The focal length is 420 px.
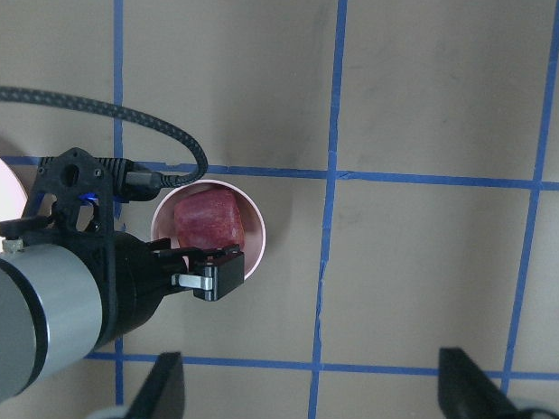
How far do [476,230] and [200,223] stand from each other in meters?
0.317

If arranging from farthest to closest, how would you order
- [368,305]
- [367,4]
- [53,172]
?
[368,305] → [367,4] → [53,172]

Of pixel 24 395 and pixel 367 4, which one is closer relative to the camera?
pixel 367 4

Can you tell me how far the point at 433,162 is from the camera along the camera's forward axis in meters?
0.479

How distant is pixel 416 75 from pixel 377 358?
33.8 cm

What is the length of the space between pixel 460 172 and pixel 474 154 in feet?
0.081

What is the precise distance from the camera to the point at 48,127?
47.0 centimetres

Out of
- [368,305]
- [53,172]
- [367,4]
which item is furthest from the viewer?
[368,305]

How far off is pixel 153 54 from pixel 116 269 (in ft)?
0.979

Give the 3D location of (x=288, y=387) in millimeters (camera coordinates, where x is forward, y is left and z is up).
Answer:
(522, -11, -222)

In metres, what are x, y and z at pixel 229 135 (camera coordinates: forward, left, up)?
(0.474, 0.056, 0.084)

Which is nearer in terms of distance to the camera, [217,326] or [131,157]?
[131,157]

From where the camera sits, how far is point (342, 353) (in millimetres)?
515

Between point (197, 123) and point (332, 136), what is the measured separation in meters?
0.153

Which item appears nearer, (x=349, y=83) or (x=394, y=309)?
(x=349, y=83)

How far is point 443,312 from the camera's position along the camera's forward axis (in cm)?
50.7

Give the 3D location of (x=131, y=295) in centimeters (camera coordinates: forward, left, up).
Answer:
(25.5, 9.0, -5.3)

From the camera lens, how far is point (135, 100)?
1.532ft

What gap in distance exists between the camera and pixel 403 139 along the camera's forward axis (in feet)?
1.560

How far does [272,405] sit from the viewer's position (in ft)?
1.723

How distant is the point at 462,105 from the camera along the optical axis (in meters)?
0.470

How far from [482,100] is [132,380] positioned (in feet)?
1.742

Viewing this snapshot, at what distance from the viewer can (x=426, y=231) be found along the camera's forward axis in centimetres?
49.1
